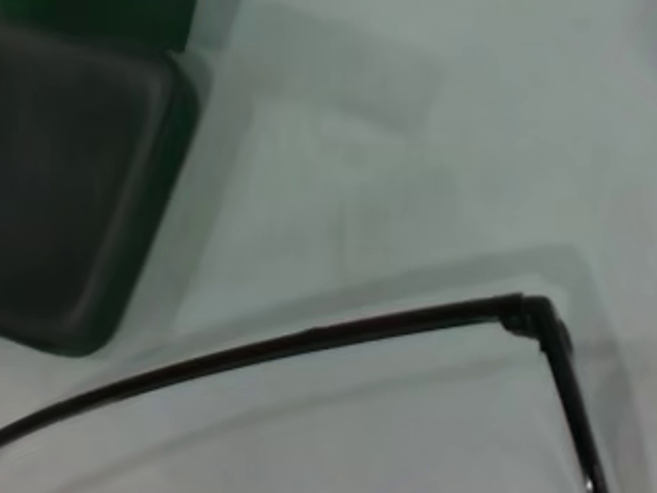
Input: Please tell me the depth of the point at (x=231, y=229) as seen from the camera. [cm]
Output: 27.8cm
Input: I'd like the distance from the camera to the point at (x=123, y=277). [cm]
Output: 26.7cm
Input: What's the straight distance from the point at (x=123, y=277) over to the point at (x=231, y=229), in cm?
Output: 2.6cm
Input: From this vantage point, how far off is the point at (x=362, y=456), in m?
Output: 0.263m
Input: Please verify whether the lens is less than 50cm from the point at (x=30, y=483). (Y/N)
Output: Y
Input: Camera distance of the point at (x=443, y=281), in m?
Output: 0.266m
